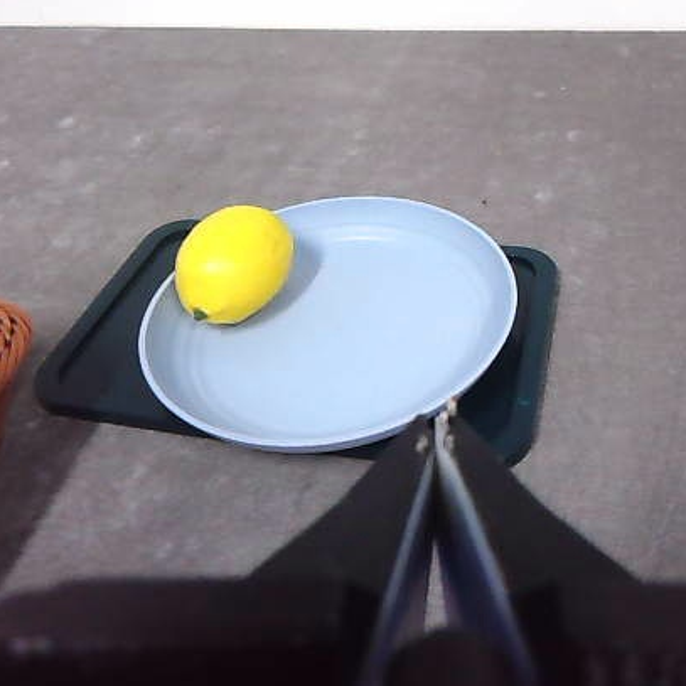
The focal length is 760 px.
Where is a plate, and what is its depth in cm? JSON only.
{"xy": [395, 307], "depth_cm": 43.0}
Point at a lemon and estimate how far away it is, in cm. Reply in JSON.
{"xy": [233, 260], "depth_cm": 40.1}
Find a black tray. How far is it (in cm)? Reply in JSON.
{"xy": [91, 378], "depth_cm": 40.9}
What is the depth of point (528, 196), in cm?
52.3
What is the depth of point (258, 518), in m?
0.345
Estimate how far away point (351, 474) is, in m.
0.360
